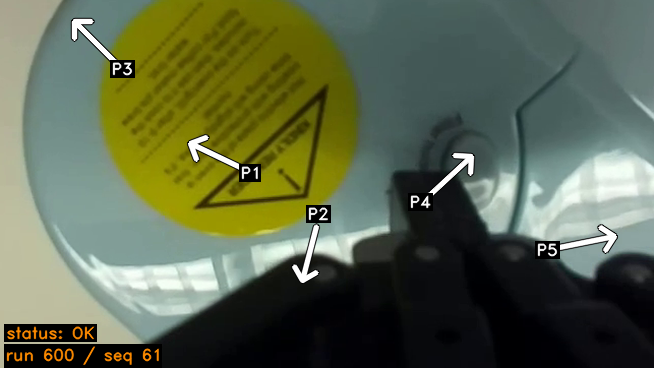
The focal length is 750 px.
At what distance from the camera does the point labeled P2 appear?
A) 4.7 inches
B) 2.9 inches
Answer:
A) 4.7 inches
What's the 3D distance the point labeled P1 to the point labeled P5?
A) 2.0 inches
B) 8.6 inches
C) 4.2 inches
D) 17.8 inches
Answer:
C) 4.2 inches
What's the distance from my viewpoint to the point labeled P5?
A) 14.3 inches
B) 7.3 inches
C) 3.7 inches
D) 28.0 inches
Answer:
B) 7.3 inches
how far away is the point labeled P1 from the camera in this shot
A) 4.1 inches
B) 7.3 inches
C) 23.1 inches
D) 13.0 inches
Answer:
B) 7.3 inches
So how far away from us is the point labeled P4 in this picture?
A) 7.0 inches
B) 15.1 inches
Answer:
A) 7.0 inches
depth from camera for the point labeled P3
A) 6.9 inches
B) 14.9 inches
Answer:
A) 6.9 inches
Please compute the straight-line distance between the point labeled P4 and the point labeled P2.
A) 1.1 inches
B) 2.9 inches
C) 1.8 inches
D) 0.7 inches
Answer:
B) 2.9 inches
